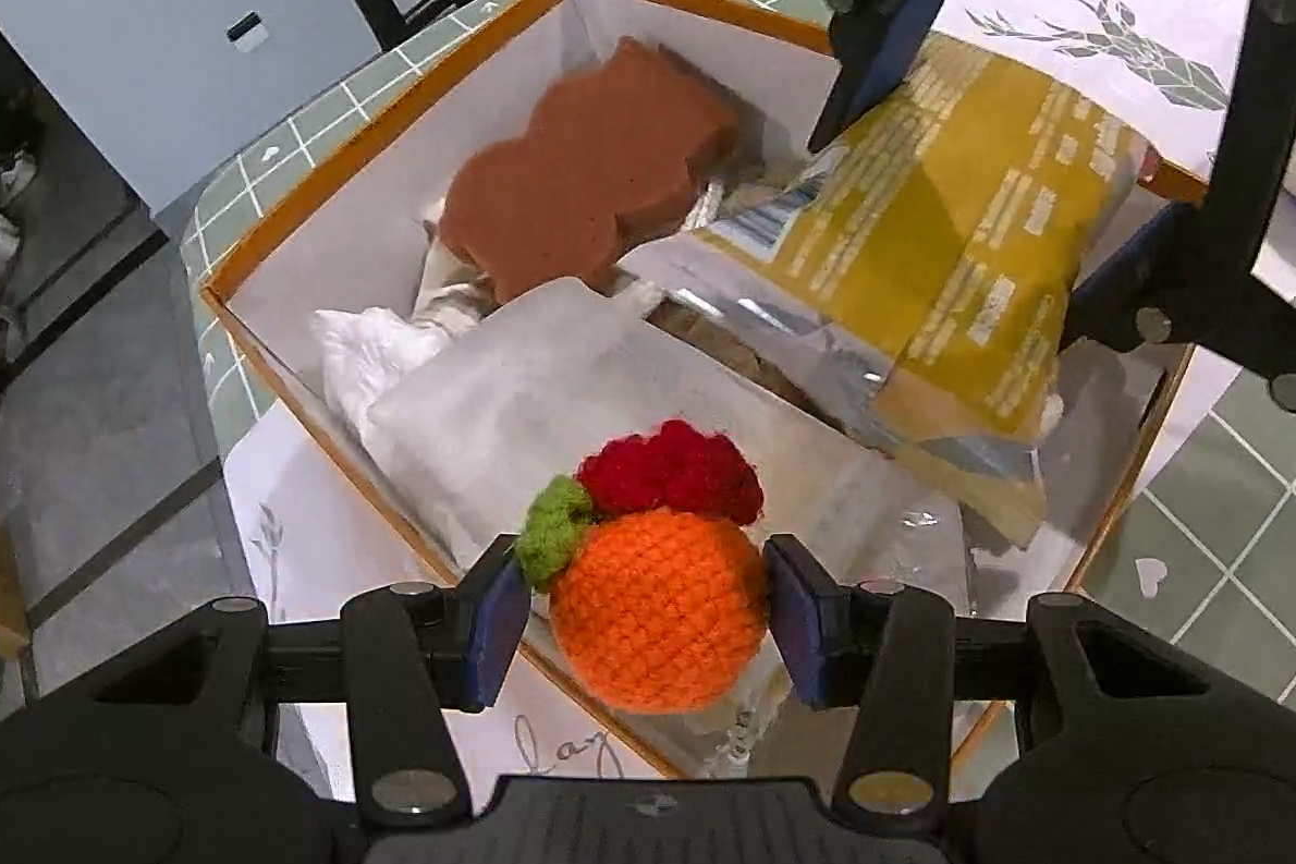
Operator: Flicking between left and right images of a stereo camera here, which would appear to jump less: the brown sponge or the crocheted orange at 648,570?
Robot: The brown sponge
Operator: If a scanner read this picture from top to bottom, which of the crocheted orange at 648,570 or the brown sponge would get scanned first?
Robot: The brown sponge
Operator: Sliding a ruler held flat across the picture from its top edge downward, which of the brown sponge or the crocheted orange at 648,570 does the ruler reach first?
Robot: The brown sponge
